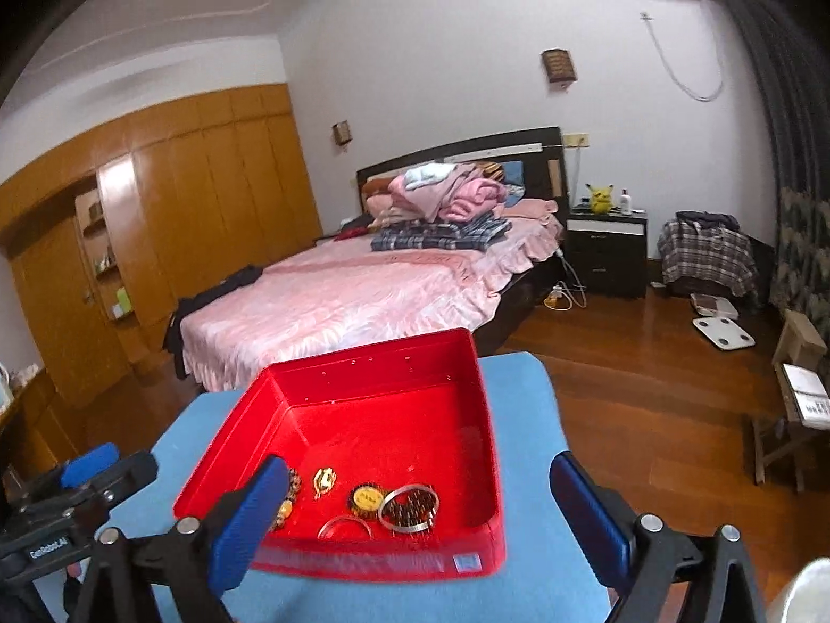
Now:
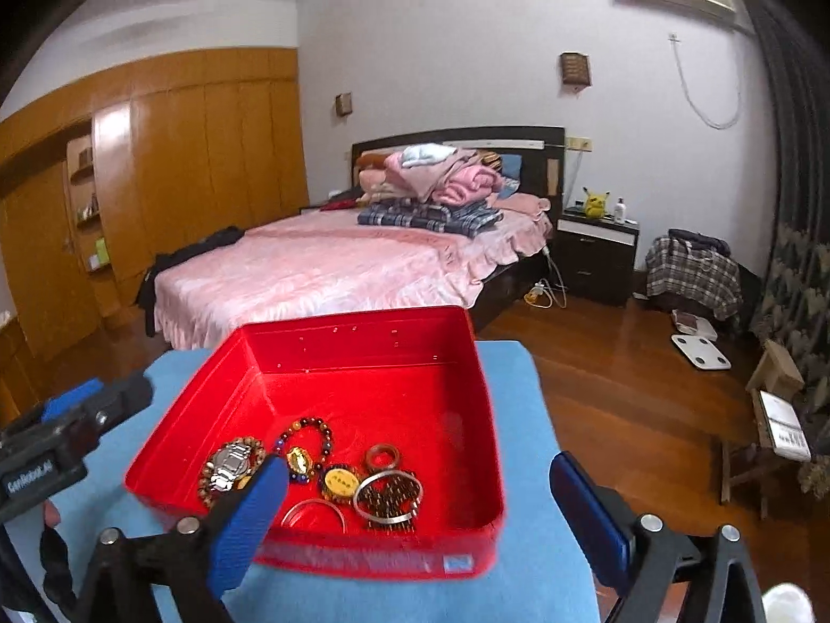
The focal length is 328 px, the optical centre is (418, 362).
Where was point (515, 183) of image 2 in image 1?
[520, 189]
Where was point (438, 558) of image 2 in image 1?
[448, 558]
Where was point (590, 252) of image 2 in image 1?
[603, 248]
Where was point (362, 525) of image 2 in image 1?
[386, 535]
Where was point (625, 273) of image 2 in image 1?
[639, 264]
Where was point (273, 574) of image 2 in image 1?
[310, 583]
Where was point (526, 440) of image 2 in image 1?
[536, 446]
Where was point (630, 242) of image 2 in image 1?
[640, 231]
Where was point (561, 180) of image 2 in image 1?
[564, 179]
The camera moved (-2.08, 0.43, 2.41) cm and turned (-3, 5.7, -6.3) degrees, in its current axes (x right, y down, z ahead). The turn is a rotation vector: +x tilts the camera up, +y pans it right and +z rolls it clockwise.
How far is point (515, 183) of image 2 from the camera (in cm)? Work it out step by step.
Match in image 1: (520, 189)
Lens distortion: too large to triangulate
Estimated depth: about 179.6 cm
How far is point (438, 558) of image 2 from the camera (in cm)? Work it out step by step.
Match in image 1: (448, 558)
Lens distortion: too large to triangulate
Estimated depth: about 14.0 cm
